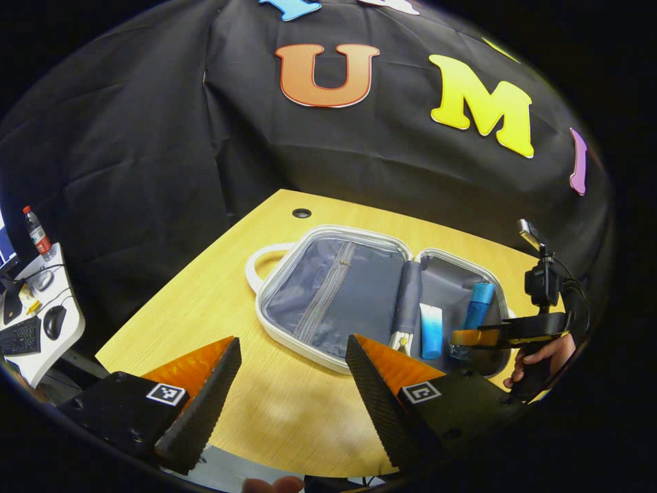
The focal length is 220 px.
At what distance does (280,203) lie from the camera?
63.6 cm

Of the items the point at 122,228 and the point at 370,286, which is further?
the point at 122,228

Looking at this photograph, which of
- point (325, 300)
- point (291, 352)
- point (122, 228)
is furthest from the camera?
point (122, 228)

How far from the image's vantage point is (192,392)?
60 millimetres

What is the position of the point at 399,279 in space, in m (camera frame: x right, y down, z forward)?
(0.123, 0.063, 0.359)

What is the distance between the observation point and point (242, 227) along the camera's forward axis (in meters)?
0.507

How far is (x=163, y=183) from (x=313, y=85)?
23.14 inches

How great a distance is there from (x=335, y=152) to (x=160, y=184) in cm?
57.3

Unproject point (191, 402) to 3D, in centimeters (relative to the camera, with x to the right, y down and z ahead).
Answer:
(-5.1, 7.1, 5.2)

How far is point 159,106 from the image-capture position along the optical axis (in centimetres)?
38.5

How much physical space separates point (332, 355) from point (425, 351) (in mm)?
156

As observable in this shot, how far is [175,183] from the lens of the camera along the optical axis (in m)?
0.576

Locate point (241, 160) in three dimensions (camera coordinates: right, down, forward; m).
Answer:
(-0.292, -0.347, 0.670)

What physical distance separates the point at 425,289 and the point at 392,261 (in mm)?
97

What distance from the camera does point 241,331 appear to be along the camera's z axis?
28.0 centimetres

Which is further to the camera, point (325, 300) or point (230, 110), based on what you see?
point (230, 110)

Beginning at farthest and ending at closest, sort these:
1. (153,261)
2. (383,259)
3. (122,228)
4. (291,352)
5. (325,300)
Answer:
(153,261) > (122,228) > (383,259) > (325,300) > (291,352)

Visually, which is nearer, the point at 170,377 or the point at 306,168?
the point at 170,377

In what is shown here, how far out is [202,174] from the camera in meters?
0.638

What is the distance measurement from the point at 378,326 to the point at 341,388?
10.8 centimetres

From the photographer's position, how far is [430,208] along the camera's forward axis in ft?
2.027

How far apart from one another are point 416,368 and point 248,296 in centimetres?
30.6

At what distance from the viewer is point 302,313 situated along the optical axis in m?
0.280
